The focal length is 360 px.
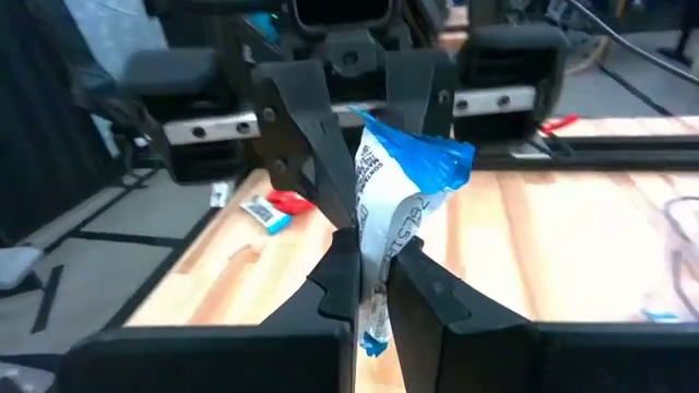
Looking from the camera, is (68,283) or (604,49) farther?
(604,49)

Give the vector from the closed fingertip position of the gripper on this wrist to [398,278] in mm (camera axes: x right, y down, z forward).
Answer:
(2, 2, -23)

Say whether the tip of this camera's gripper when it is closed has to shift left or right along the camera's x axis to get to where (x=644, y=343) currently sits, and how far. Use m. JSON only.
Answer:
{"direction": "right", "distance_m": 0.019}

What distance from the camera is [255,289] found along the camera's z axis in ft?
1.173

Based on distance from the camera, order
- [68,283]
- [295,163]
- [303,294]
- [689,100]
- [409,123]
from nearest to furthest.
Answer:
[303,294] → [409,123] → [295,163] → [68,283] → [689,100]

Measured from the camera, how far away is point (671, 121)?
0.558 metres

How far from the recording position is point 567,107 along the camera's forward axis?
2.586 metres

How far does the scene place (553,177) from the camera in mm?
473

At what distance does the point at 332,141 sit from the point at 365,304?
0.057 metres

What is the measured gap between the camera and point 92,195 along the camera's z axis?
2252 mm

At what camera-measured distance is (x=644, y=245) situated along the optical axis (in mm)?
352

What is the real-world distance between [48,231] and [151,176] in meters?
0.684

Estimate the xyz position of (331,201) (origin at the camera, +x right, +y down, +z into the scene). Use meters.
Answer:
(-0.006, 0.002, 0.121)

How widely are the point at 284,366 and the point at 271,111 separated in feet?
0.400

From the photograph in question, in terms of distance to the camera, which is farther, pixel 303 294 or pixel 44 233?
pixel 44 233

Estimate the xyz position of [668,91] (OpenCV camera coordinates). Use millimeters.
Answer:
(2389, -772, 2616)

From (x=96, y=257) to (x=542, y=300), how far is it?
2.080 metres

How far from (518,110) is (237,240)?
0.349 metres

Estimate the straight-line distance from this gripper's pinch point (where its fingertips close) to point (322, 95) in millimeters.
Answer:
66

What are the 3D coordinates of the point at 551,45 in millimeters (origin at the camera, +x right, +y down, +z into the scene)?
(88, -65, 152)

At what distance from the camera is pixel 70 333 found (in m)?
1.388

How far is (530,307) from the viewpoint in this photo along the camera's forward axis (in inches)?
12.05

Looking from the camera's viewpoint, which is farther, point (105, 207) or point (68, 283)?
point (105, 207)

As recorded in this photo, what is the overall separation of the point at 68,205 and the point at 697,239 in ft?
8.815

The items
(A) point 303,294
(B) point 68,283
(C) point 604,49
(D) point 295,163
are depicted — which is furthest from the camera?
(C) point 604,49

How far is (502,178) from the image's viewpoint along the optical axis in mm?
486

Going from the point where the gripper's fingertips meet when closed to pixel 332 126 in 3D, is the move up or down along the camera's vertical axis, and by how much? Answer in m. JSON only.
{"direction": "up", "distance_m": 0.044}
